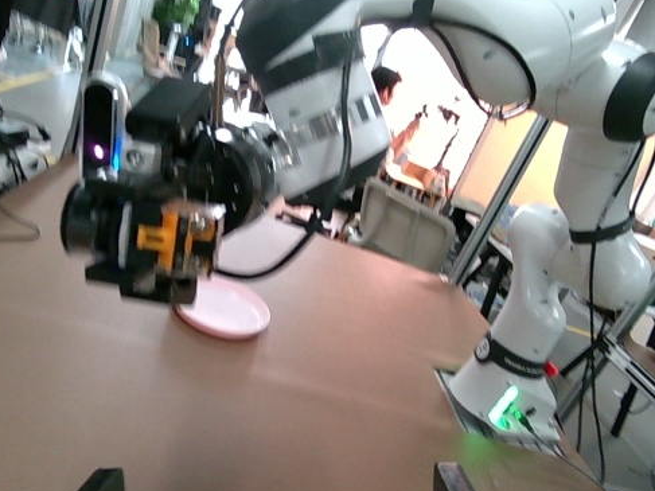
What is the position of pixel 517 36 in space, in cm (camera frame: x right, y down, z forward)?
(18.9, -20.7, 53.4)

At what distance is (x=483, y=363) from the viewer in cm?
110.4

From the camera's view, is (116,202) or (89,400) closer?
(116,202)

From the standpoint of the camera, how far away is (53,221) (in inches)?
41.97

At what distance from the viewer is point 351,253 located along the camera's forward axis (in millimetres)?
1675

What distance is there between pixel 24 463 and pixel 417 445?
0.594m

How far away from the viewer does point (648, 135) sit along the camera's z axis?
0.640 metres

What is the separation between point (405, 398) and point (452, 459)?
154 millimetres

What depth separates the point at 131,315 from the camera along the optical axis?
87.3 centimetres

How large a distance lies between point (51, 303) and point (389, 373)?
643mm

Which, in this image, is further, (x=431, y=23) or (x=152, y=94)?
(x=431, y=23)

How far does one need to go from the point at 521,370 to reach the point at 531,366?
0.076ft

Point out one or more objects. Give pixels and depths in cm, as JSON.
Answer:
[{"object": "pink plate", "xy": [223, 314], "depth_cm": 97.8}]

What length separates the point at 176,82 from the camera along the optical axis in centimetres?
42.4

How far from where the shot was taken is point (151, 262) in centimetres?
36.6

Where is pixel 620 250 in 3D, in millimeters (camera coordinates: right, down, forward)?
(469, 9, 842)

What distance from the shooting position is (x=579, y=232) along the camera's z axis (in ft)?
2.749

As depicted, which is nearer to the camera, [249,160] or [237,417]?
[249,160]
